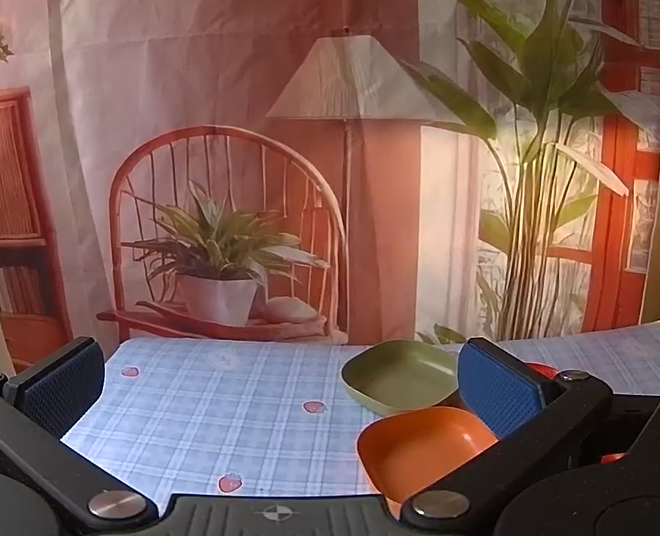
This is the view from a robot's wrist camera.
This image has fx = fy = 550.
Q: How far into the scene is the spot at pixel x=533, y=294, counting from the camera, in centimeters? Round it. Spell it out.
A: eighty-five centimetres
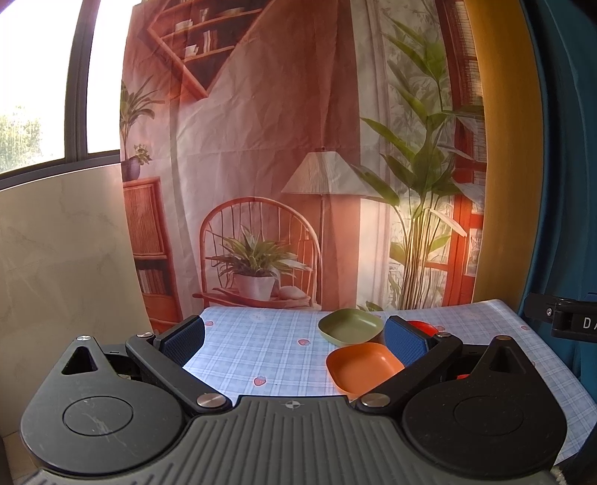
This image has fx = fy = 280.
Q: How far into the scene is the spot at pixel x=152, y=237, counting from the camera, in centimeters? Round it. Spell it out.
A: ninety-three centimetres
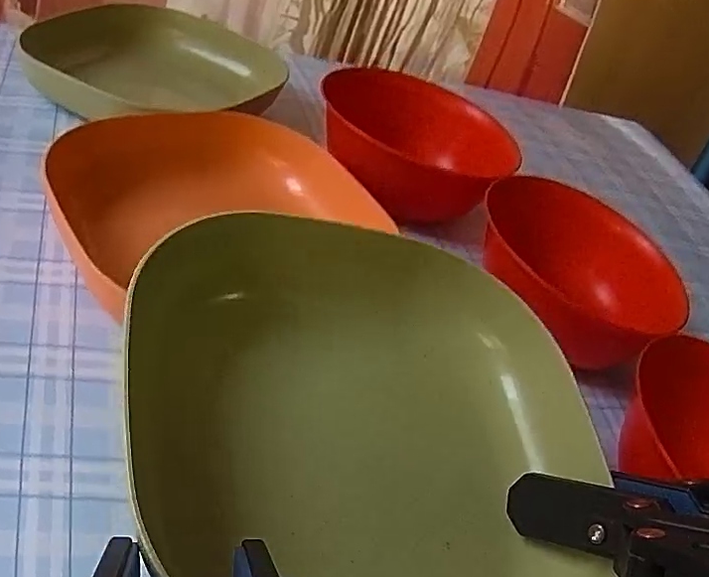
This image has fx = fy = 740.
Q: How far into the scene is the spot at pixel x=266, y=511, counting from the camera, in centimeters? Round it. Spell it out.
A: eighteen centimetres
